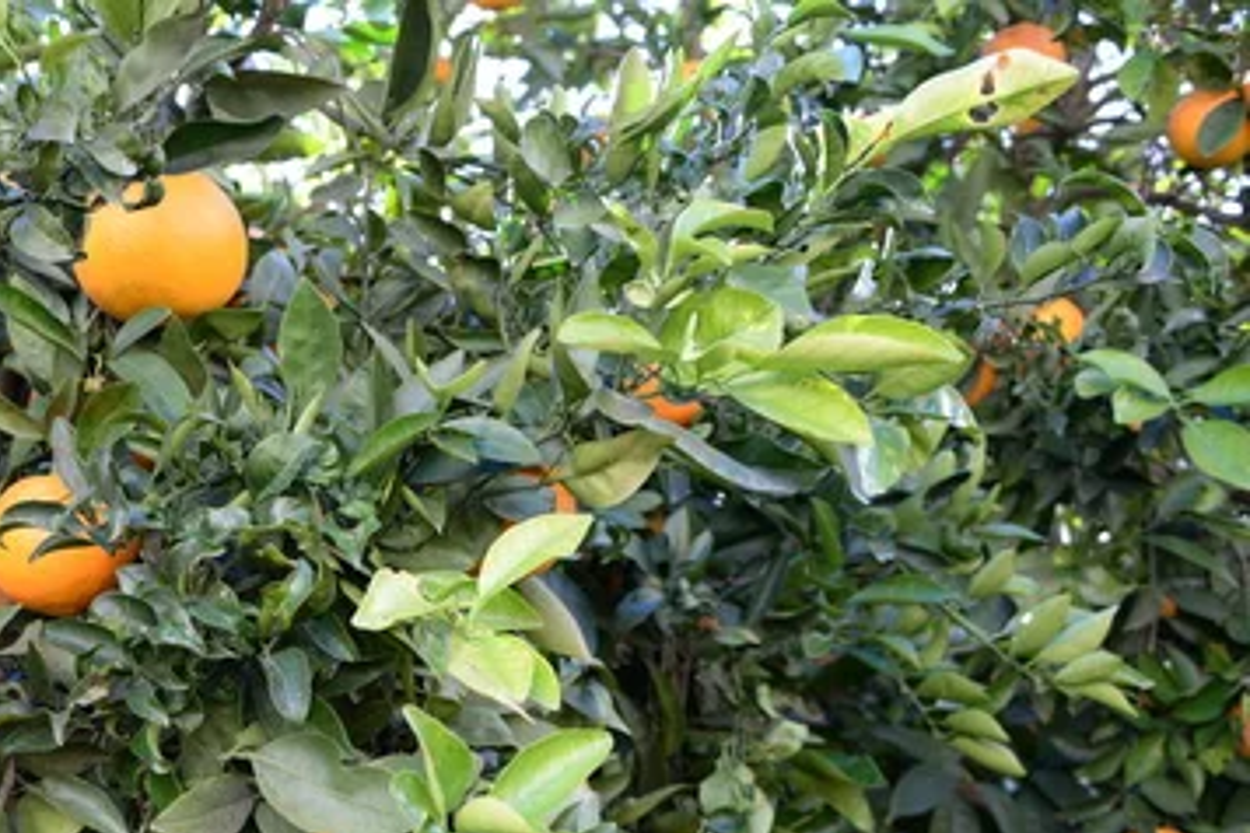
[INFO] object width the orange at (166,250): 0.08 m
